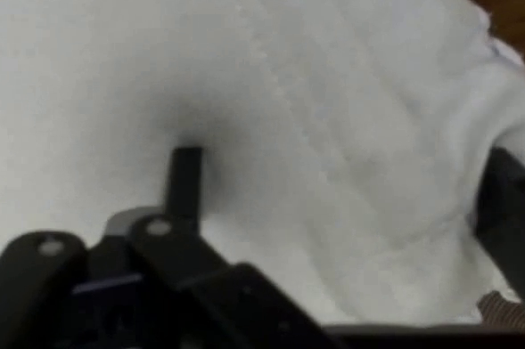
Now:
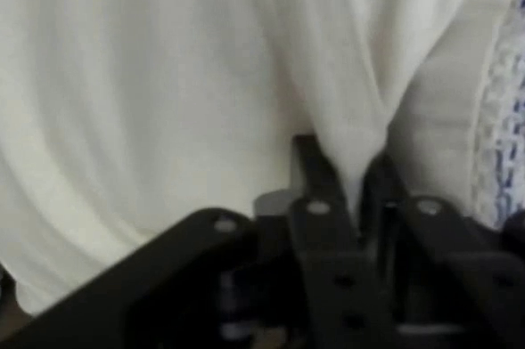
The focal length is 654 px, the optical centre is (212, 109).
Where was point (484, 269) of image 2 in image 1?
on the gripper
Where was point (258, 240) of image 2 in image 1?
on the gripper
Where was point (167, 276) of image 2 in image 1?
on the gripper
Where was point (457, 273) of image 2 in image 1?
on the gripper
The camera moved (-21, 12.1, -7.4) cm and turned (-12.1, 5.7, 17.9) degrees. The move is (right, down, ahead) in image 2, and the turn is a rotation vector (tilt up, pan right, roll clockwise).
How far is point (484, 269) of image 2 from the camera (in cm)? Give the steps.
Match in image 1: it moves with the camera, so can't triangulate
Depth by eye ≈ 10.0 cm
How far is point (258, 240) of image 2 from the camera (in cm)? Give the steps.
Match in image 1: it moves with the camera, so can't triangulate
Depth by eye ≈ 12.3 cm
